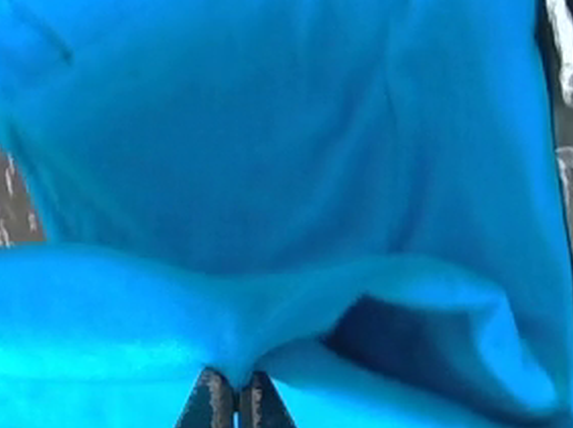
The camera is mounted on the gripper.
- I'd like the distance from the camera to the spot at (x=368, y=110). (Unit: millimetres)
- 277 millimetres
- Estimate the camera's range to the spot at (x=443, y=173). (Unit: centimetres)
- 27.0 centimetres
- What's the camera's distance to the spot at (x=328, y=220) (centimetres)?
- 29.2 centimetres
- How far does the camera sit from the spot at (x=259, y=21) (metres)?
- 0.281 metres
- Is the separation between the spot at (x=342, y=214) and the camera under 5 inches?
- no
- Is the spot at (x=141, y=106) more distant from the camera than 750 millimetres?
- no
